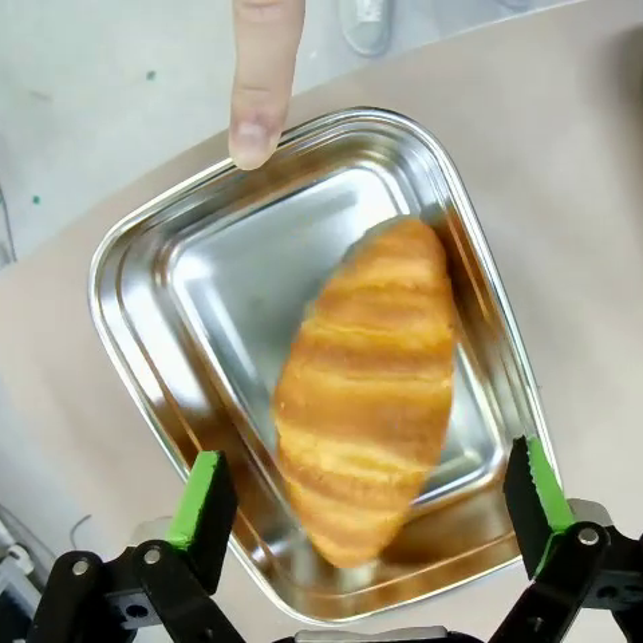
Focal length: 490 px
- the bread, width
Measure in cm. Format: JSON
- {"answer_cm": 6.3}
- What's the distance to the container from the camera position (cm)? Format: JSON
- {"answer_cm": 18.1}
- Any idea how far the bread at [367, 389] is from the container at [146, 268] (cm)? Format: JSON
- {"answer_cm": 9.7}
